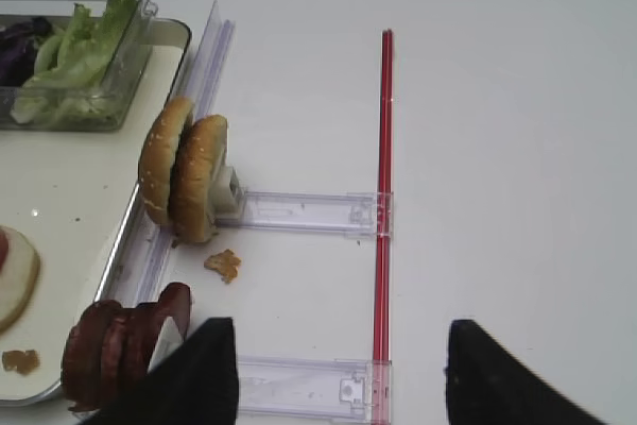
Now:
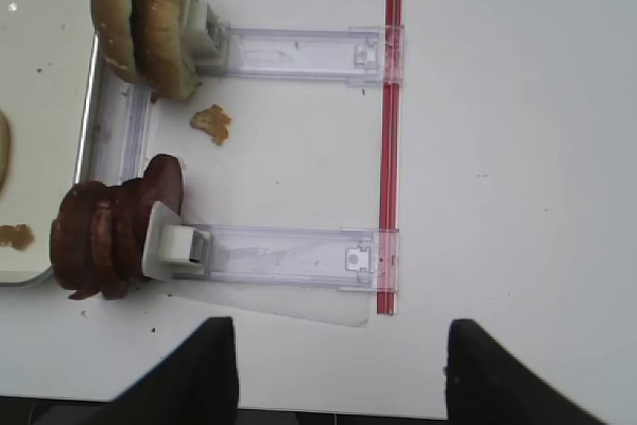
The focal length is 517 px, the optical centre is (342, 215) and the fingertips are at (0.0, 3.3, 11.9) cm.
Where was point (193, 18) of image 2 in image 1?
[220, 177]
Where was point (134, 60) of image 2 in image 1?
[167, 203]
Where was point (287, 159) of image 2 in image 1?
[288, 297]
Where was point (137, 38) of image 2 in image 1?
[173, 186]
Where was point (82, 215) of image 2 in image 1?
[99, 325]
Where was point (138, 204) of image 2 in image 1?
[150, 321]
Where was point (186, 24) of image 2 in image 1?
[214, 181]
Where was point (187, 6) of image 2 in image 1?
[217, 167]
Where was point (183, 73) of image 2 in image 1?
[205, 219]
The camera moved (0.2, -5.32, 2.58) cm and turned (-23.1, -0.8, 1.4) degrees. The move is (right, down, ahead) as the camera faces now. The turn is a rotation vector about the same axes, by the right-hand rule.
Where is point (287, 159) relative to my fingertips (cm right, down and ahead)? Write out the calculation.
In image 1: (288, 297)
Lens distortion: small
Corrected for the turn = (288, 297) rotated by (23.1, 0.8, -1.4) degrees = (294, 87)
Shift in y = 87 - 159 = -72 px
Pixels from centre = 87 - 215 = -128 px
Depth = (focal length * move down - pixels from centre * move ahead) / shift = (517 * (-5.32) - (-128) * 2.58) / (-72) = (-2750.44 - (-330.24)) / (-72) = -2420.2 / (-72) = 33.6 cm
Right of the camera = (x - centre x) * depth / focal length = (287 - 342) * 33.6 / 517 = -3.6 cm
Down from the camera = (y - centre y) * depth / focal length = (159 - 215) * 33.6 / 517 = -3.6 cm
From the fingertips = (right, down, depth) - fingertips = (-3.6, -3.6, 33.6) - (0.0, 3.3, 11.9) = (-3.6, -6.9, 21.7) cm
Between the fingers? no
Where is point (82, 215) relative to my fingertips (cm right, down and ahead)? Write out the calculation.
In image 1: (99, 325)
Lens distortion: small
Corrected for the turn = (99, 325) rotated by (23.1, 0.8, -1.4) degrees = (109, 119)
Shift in y = 119 - 215 = -96 px
Pixels from centre = 119 - 215 = -96 px
Depth = (focal length * move down - pixels from centre * move ahead) / shift = (517 * (-5.32) - (-96) * 2.58) / (-96) = (-2750.44 - (-247.68)) / (-96) = -2502.76 / (-96) = 26.1 cm
Right of the camera ~ -12.9 cm
Down from the camera ~ 0.0 cm
From the fingertips = (right, down, depth) - fingertips = (-12.9, 0.0, 26.1) - (0.0, 3.3, 11.9) = (-12.9, -3.3, 14.2) cm
Between the fingers? no
